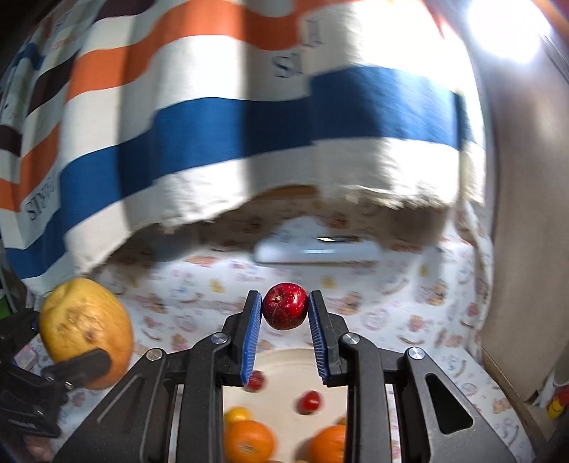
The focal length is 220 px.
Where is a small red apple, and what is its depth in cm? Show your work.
Location: (285, 302)
Edge pixels: (284, 282), (284, 329)
Span in the image = 329 - 282 = 47 px
True span ≈ 2.6 cm
Distance from the camera = focal length × true span / span in the image = 220 × 2.6 / 47 = 12.2 cm
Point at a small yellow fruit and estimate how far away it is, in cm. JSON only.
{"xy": [238, 414], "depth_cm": 16.3}
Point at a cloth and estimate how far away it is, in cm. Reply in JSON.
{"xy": [141, 113], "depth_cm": 16.2}
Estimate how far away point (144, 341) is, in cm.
27.7
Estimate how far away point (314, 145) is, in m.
0.188
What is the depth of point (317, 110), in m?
0.169
